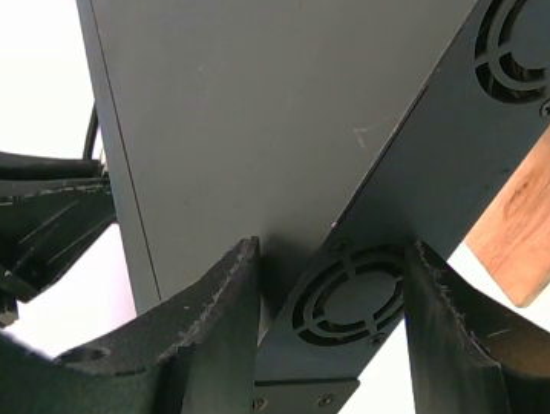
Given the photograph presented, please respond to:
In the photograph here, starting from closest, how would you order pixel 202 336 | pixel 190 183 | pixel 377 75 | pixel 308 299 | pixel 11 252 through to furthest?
pixel 202 336
pixel 377 75
pixel 308 299
pixel 190 183
pixel 11 252

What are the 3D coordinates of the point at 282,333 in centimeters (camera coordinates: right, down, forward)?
(0.1, 1.9, 9.2)

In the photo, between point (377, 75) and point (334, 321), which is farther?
point (334, 321)

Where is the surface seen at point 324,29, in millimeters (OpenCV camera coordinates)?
(12, -44, 147)

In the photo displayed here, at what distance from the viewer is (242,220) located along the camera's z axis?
171 mm

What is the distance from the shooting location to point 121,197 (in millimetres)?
264

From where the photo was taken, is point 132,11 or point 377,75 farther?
point 132,11

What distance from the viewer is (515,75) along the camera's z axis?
0.123 m

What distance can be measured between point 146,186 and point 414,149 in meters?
0.139

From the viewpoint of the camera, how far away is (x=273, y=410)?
8.2cm

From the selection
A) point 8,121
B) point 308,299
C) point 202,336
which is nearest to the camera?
point 202,336

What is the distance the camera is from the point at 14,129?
3.048 feet

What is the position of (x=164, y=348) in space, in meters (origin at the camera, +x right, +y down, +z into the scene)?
(-0.015, 0.019, 0.087)

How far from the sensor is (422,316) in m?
0.095

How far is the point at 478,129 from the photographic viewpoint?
0.127 metres

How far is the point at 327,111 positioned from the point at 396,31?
0.027m

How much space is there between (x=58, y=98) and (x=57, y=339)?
0.368 metres

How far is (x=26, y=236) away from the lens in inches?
12.92

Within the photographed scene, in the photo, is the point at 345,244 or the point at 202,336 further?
the point at 345,244

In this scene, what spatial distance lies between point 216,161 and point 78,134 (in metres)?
0.844

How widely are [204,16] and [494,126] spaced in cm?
12.4

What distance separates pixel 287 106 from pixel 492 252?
347 mm

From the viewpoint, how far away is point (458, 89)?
0.387ft
